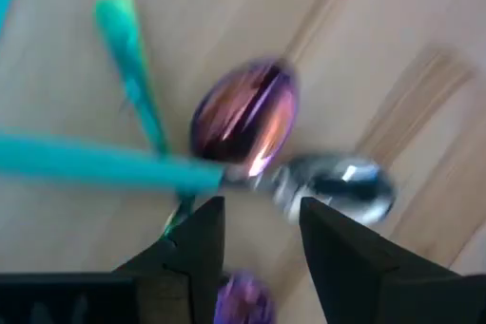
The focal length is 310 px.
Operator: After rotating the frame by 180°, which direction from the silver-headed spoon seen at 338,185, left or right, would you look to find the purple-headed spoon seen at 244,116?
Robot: right
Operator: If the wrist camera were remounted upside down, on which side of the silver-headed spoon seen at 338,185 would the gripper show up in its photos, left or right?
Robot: right
